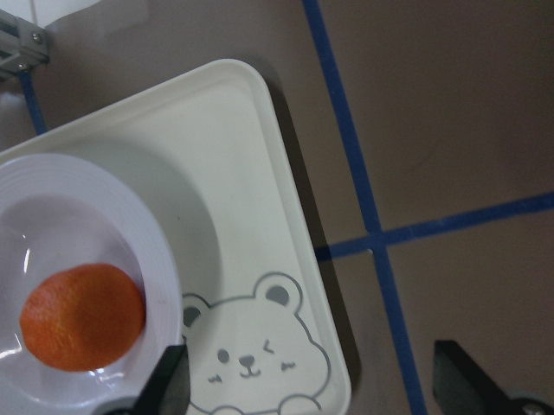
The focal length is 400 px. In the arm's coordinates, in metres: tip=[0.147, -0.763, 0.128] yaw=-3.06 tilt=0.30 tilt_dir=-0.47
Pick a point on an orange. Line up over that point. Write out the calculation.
Orange: pixel (81, 319)
Going straight down, the gripper lands at: (342, 298)
Offset right in the picture: about -0.150 m
Offset up in the picture: about -0.003 m
Picture right, in the arm's axes = (cos(yaw), sin(yaw)) = (cos(-3.06), sin(-3.06)) = (-0.997, -0.082)
Picture up, in the arm's axes = (-sin(yaw), cos(yaw)) = (0.082, -0.997)
Move = offset right * picture right + offset up * picture up = -0.150 * (-0.997, -0.082) + (-0.003) * (0.082, -0.997) = (0.149, 0.015) m
Target = tip + move = (0.147, -0.763) + (0.149, 0.015) = (0.296, -0.748) m
Distance to move = sqrt(0.149^2 + 0.015^2) = 0.150 m
Already lined up (within 0.02 m)? 0.150 >= 0.02, so no
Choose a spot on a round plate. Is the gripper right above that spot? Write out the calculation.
Round plate: pixel (67, 215)
Going straight down, the gripper lands at: (342, 298)
Offset right in the picture: about -0.200 m
Offset up in the picture: about 0.062 m
Picture right, in the arm's axes = (cos(yaw), sin(yaw)) = (cos(-3.06), sin(-3.06)) = (-0.997, -0.082)
Picture up, in the arm's axes = (-sin(yaw), cos(yaw)) = (0.082, -0.997)
Move = offset right * picture right + offset up * picture up = -0.200 * (-0.997, -0.082) + 0.062 * (0.082, -0.997) = (0.204, -0.045) m
Target = tip + move = (0.147, -0.763) + (0.204, -0.045) = (0.351, -0.808) m
Distance to move = sqrt(0.204^2 + (-0.045)^2) = 0.209 m
Lined up (within 0.02 m)? 0.209 >= 0.02, so no
